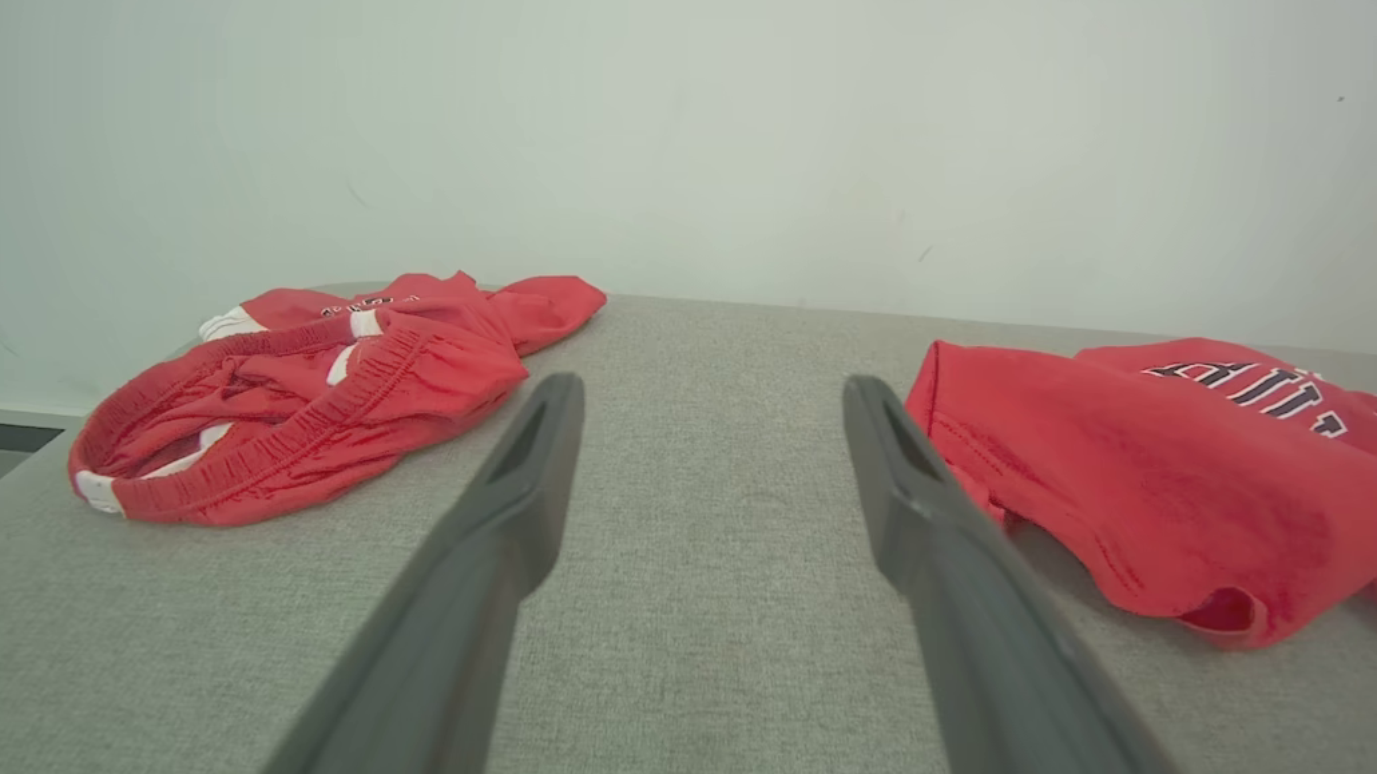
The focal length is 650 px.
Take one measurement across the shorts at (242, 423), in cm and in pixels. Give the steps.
Actual size ~ 26.3 cm
Opposite edges: (85, 502), (528, 281)
Size in pixels = sqrt((528 - 85)**2 + (502 - 281)**2) = 495 px
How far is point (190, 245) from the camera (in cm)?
68.4
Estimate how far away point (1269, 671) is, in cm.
23.5
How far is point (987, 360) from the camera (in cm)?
30.3
